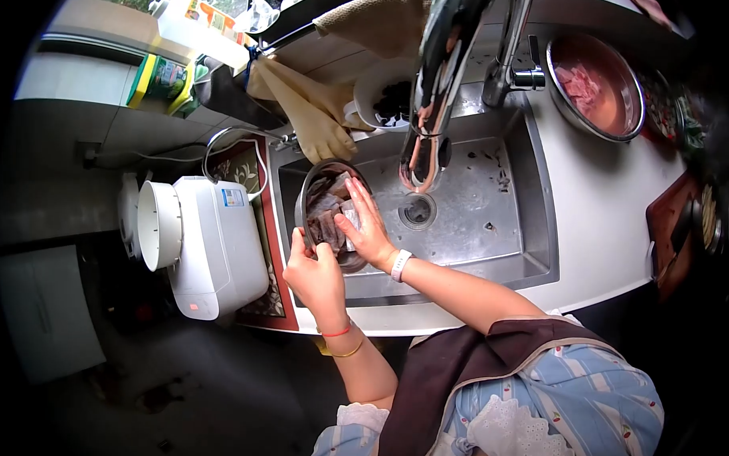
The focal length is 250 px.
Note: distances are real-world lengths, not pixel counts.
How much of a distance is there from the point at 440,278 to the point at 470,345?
0.117 meters

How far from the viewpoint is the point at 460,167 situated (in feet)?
2.146

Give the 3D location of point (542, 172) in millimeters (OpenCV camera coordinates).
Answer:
(360, -111, 394)

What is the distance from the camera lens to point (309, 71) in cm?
42.1

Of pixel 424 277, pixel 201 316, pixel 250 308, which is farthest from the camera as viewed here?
pixel 250 308

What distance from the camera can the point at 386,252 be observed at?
40.0cm

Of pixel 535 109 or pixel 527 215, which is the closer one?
pixel 535 109

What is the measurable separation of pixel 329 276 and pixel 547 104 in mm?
546

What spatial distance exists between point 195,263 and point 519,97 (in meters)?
0.851

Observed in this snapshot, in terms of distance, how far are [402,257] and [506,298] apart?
0.172 m

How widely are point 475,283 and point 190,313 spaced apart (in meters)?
0.653

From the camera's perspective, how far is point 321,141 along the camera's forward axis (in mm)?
499

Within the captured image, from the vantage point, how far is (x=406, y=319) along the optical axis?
543 mm

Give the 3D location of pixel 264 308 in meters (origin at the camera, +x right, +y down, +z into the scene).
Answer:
(-0.301, 0.243, 0.667)

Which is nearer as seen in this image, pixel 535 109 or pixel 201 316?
pixel 535 109

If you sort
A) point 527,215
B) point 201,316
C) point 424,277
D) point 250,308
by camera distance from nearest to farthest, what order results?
point 424,277, point 201,316, point 527,215, point 250,308

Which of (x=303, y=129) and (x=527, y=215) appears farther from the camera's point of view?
(x=527, y=215)

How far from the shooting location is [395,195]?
730 millimetres

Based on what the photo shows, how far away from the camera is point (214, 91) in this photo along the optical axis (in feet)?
1.233

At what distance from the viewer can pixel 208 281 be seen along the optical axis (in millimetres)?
437

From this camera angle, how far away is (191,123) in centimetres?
47.0

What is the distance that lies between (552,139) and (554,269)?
0.897 feet

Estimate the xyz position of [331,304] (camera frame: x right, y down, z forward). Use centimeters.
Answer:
(-4.2, 9.6, 29.8)
